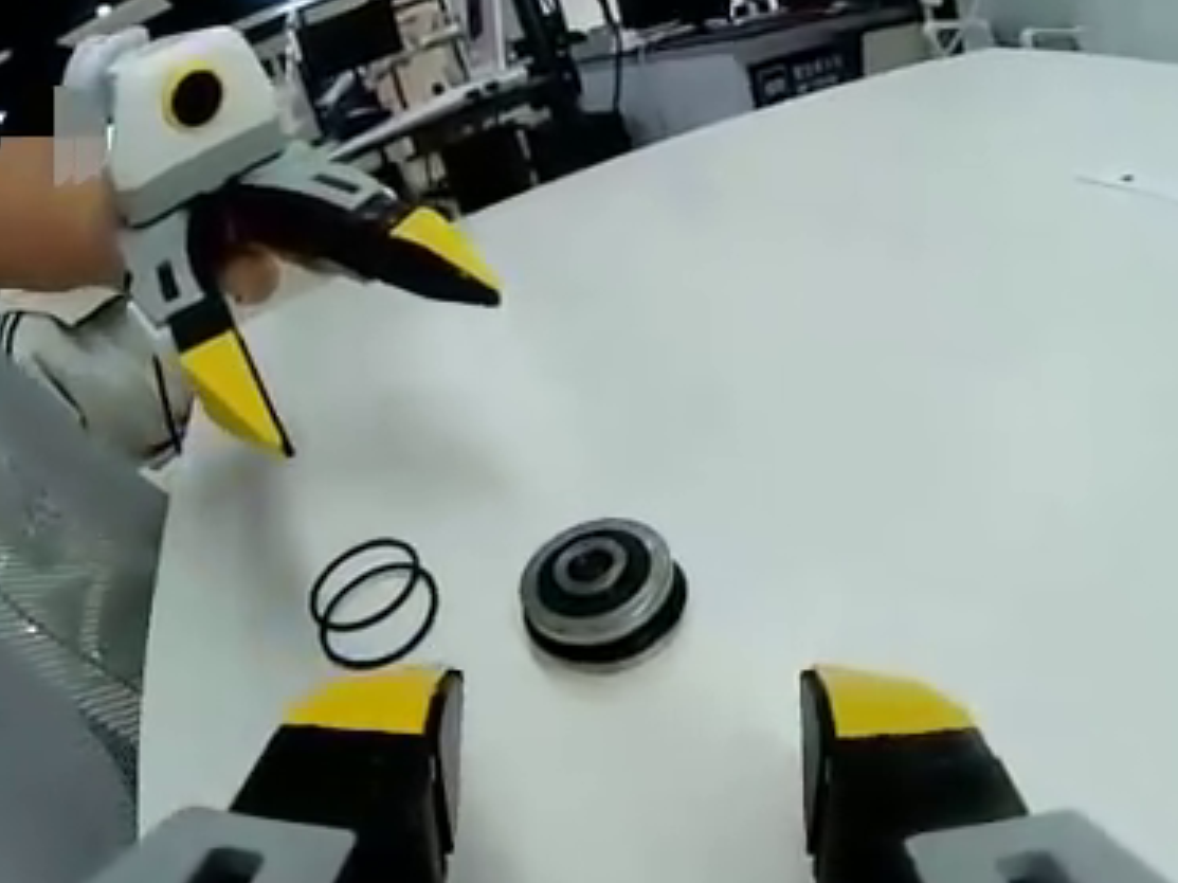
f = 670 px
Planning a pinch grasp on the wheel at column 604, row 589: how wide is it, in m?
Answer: 0.042 m
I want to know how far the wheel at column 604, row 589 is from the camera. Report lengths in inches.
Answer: 6.4 in
